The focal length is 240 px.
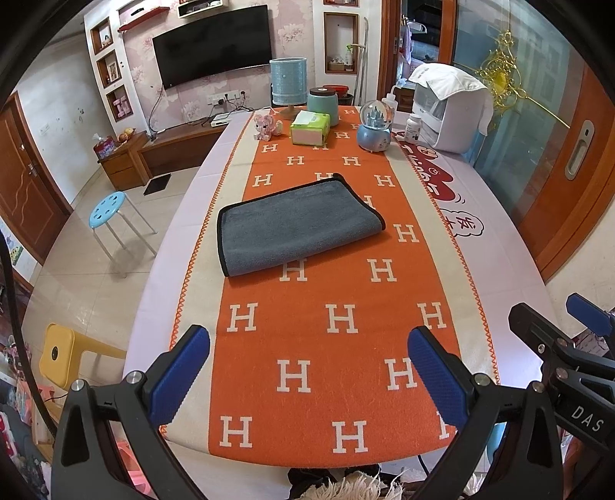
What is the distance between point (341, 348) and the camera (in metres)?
0.31

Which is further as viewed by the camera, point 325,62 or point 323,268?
point 325,62

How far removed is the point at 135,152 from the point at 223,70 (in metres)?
1.15

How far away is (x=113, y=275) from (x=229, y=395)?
166.0cm

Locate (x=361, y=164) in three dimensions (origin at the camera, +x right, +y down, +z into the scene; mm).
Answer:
(147, -255, 580)

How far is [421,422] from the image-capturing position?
0.780 feet

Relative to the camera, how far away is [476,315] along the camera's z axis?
322 millimetres

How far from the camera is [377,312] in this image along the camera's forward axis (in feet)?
1.12

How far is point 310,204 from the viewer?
0.47 metres

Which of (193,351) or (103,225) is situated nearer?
(193,351)

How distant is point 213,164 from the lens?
62.0 centimetres

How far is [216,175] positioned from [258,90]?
5.959ft

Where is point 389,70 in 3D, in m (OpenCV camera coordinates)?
(0.579, -1.324, 1.170)

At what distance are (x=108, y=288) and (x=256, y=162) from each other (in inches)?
59.09

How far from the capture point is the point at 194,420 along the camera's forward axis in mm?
248

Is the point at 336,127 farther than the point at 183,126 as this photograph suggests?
No

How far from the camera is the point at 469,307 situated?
13.08 inches

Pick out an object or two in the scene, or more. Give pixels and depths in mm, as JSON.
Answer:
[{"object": "white appliance", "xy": [449, 112], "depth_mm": 510}, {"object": "snow globe", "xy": [374, 127], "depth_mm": 570}, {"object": "teal jar", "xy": [321, 104], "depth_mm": 649}, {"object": "pink toy", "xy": [266, 127], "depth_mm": 655}, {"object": "green tissue box", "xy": [309, 127], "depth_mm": 602}, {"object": "blue stool", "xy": [107, 204], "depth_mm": 1058}]
